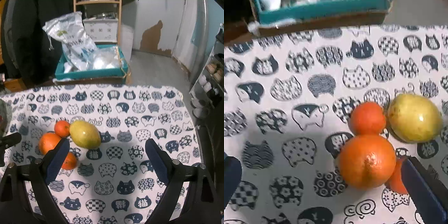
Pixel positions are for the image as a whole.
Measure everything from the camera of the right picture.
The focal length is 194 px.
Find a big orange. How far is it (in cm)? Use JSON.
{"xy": [367, 161], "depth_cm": 18.0}
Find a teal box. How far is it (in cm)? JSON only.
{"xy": [322, 10], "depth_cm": 40.5}
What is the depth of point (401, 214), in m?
0.195
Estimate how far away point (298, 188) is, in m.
0.204
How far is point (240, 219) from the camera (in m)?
0.168
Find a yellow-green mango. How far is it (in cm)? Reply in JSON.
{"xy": [414, 121], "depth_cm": 20.5}
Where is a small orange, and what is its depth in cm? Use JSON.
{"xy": [367, 118], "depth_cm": 21.9}
